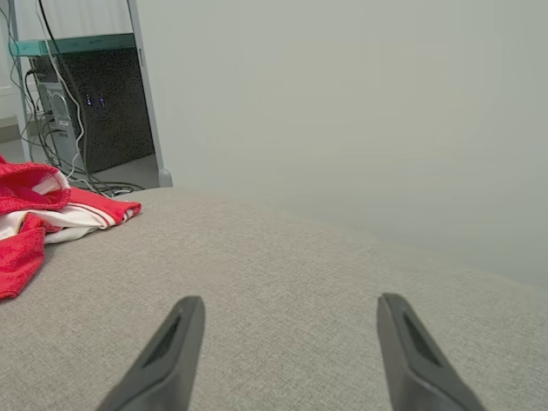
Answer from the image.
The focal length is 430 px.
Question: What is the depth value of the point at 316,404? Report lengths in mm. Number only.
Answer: 218

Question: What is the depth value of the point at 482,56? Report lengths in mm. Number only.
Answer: 570

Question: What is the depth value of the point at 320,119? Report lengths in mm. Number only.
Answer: 756

